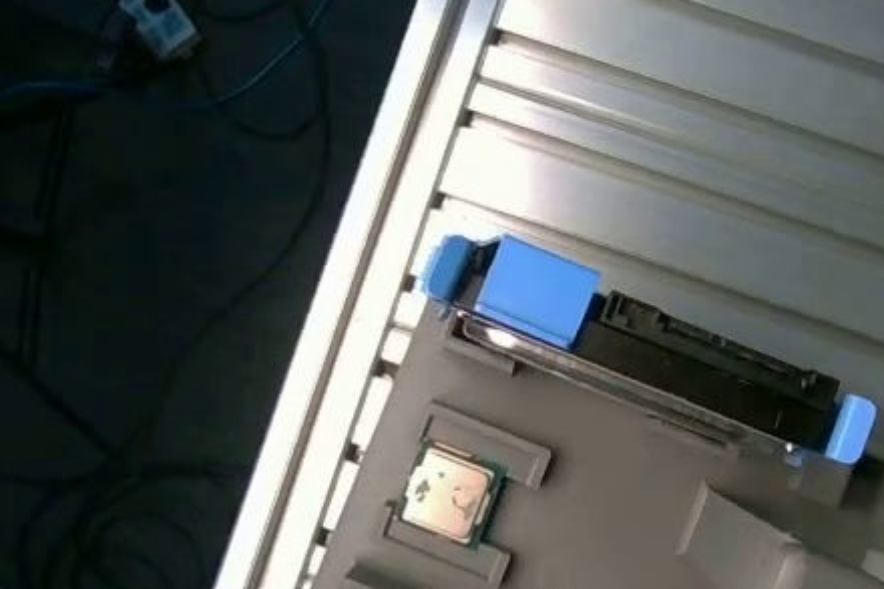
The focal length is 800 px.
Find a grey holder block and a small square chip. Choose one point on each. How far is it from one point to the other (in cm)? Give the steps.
Grey holder block: pixel (487, 561), depth ≈ 33.4 cm
Small square chip: pixel (453, 489), depth ≈ 33.2 cm
Difference in the image plane ≈ 3.4 cm
Depth difference = 33.4 − 33.2 = 0.2 cm
Total distance = √(difference in the image plane² + depth difference²) = √(3.4² + 0.2²) = 3.4 cm
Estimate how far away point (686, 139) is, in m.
0.355
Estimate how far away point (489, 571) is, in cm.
33.3
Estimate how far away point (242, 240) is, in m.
1.186
